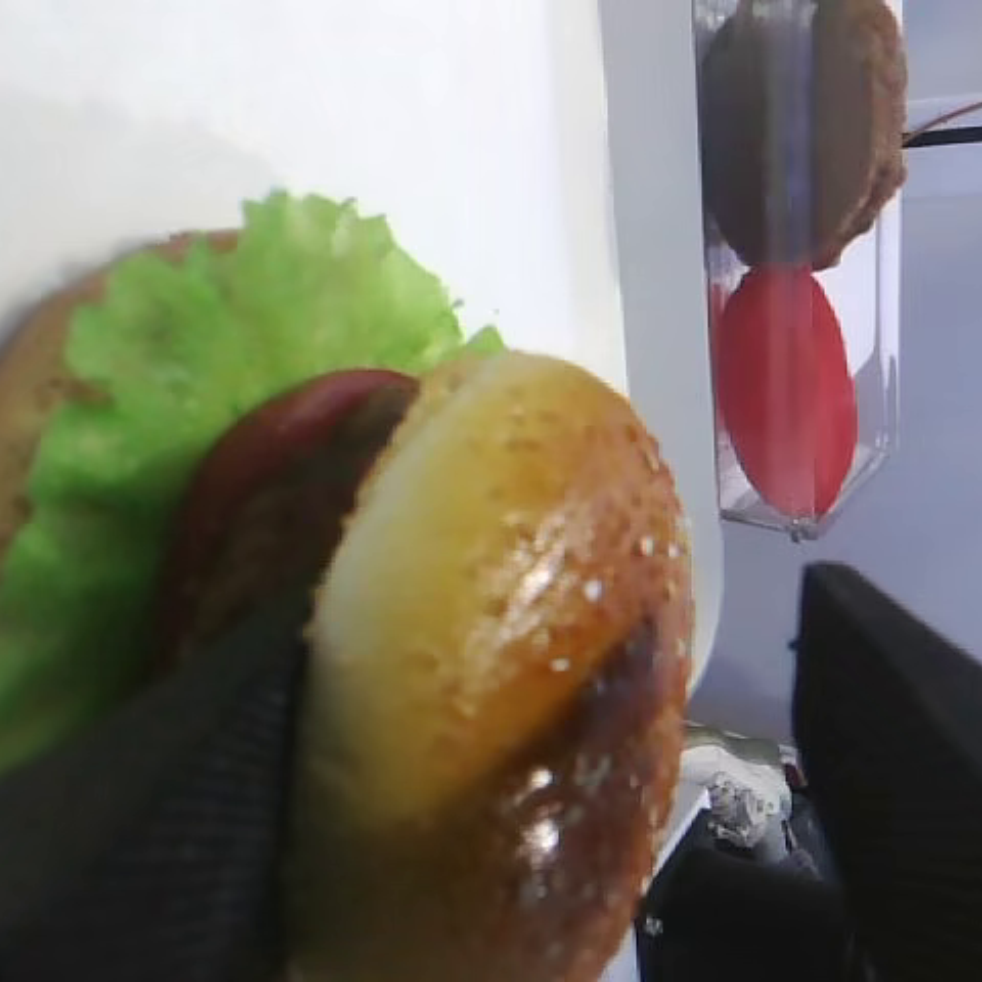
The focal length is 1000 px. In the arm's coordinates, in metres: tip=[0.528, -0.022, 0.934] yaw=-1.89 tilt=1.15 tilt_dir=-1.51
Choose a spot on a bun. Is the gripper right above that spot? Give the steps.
Bun: at (504, 655)
Spot straight below the gripper: (575, 674)
Offset right in the picture: about -0.026 m
Offset up in the picture: about 0.008 m
Picture right, in the arm's axes = (cos(yaw), sin(yaw)) = (cos(-1.89), sin(-1.89)) = (-0.314, -0.949)
Picture up, in the arm's axes = (-sin(yaw), cos(yaw)) = (0.949, -0.314)
Move = offset right * picture right + offset up * picture up = -0.026 * (-0.314, -0.949) + 0.008 * (0.949, -0.314) = (0.016, 0.022) m
Target = tip + move = (0.528, -0.022) + (0.016, 0.022) = (0.544, 0.000) m
Length of the move = sqrt(0.016^2 + 0.022^2) = 0.027 m
Lined up (within 0.02 m)? 0.027 >= 0.02, so no
